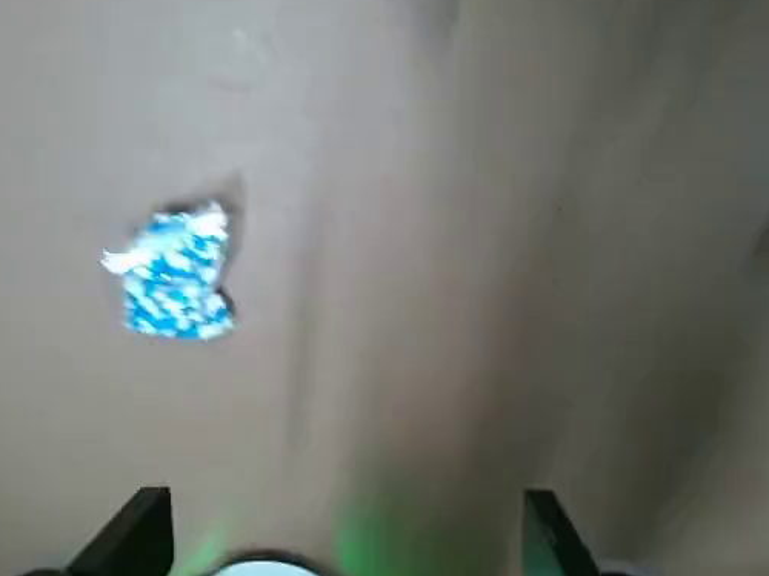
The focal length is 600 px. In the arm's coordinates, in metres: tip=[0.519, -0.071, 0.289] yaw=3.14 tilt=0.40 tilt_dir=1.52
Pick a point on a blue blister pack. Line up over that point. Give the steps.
Blue blister pack: pixel (177, 275)
Where the gripper would land: (384, 164)
Gap right in the picture ≈ -0.156 m
Gap up in the picture ≈ -0.081 m
Picture right, in the arm's axes = (cos(yaw), sin(yaw)) = (cos(3.14), sin(3.14)) = (-1.000, 0.002)
Picture up, in the arm's axes = (-sin(yaw), cos(yaw)) = (-0.002, -1.000)
Move = gap right * picture right + gap up * picture up = -0.156 * (-1.000, 0.002) + (-0.081) * (-0.002, -1.000) = (0.156, 0.081) m
Target = tip + move = (0.519, -0.071) + (0.156, 0.081) = (0.675, 0.010) m
Distance to move = sqrt(0.156^2 + 0.081^2) = 0.176 m
Lined up already (within 0.02 m)? 0.176 >= 0.02, so no
